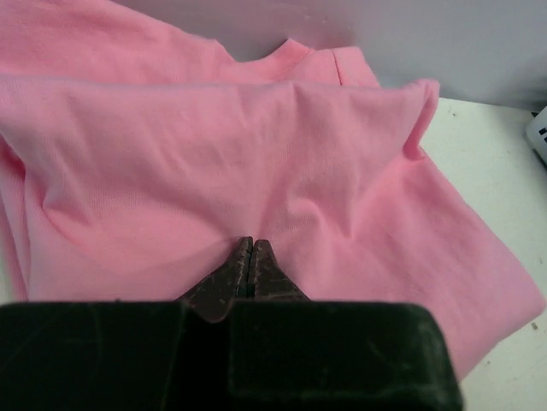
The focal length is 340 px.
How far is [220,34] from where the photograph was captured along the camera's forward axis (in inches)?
8.13

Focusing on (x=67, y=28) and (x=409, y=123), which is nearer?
(x=67, y=28)

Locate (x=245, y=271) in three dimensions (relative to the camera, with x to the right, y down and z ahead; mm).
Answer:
(-7, 20, 104)

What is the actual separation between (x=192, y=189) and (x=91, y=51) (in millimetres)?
89

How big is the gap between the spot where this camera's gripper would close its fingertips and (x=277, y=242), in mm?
10

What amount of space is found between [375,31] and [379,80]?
62 millimetres

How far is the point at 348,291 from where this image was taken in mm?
155

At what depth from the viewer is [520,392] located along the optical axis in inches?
7.96

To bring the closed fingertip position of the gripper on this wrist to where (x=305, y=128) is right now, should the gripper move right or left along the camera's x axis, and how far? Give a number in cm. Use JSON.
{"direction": "right", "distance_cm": 2.3}

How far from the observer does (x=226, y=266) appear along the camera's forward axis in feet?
0.355

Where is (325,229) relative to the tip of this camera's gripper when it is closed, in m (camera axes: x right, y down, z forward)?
(0.033, -0.007, 0.010)

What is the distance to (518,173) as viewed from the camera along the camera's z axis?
1.114ft

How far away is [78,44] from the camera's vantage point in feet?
0.509

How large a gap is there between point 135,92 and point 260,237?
0.077 m

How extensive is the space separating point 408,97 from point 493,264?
100 mm

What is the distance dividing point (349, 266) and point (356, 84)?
0.126m

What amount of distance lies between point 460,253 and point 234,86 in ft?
0.471

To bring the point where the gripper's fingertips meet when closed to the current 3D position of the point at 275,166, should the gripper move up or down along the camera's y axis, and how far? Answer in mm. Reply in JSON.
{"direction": "up", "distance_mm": 36}

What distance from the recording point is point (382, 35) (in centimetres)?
24.9

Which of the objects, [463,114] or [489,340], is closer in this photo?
[489,340]

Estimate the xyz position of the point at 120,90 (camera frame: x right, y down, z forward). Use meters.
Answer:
(-0.053, -0.043, 0.121)

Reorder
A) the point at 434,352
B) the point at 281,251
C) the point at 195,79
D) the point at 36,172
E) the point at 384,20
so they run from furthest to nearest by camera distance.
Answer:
the point at 384,20, the point at 195,79, the point at 281,251, the point at 36,172, the point at 434,352

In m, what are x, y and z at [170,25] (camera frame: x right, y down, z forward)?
(-0.051, -0.097, 0.176)

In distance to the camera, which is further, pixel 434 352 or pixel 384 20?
pixel 384 20

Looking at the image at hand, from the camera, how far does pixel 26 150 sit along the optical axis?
0.367ft

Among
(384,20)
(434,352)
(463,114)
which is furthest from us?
(463,114)

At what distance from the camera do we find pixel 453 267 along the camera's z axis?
173mm
